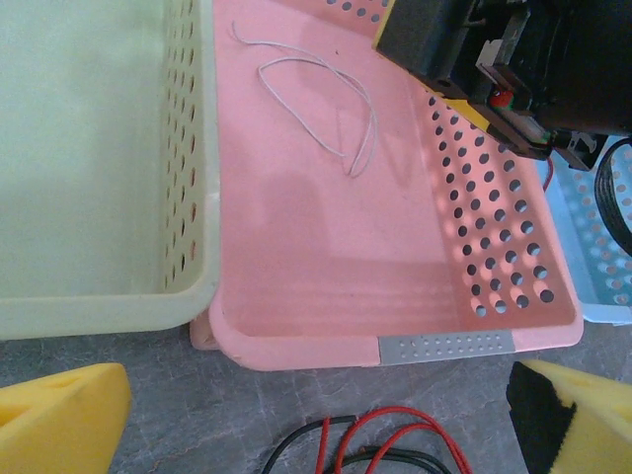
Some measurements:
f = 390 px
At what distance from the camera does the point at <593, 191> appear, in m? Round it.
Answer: About 0.38 metres
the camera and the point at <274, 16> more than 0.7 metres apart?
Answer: Nope
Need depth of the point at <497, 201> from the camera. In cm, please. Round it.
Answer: About 27 centimetres
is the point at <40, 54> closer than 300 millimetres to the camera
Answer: Yep
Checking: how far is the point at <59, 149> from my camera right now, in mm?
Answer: About 195 millimetres
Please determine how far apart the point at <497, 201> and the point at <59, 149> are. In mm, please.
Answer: About 266 millimetres
